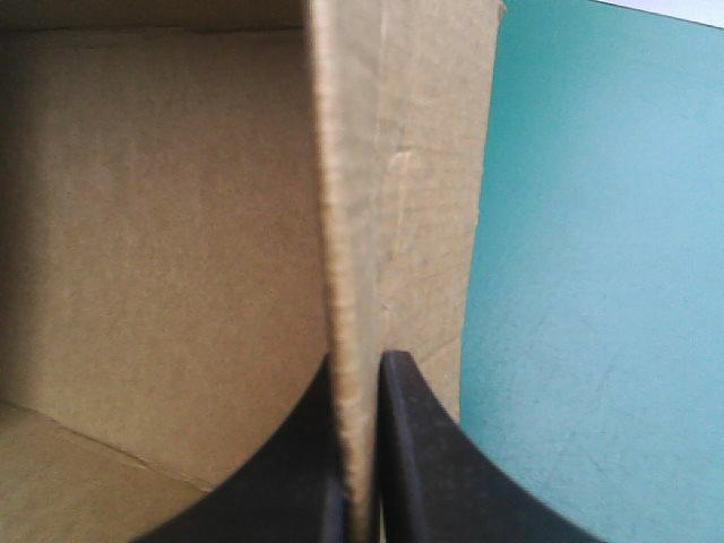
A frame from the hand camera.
So how far away from us is the surface at x=497, y=475 in this picture?
7.5 cm

What distance is the surface at x=546, y=28 from the camera at?
47.8 cm

What's the z-distance of the surface at x=686, y=180 from the camera?
39.1 cm

Find the depth of the surface at x=448, y=516.
6.4 cm

Find the depth of the surface at x=588, y=274.
37.3 cm

Range to the surface at x=662, y=136?
41.0 cm

How far into the scene is the surface at x=666, y=130, counting from the camera?
41.1 cm

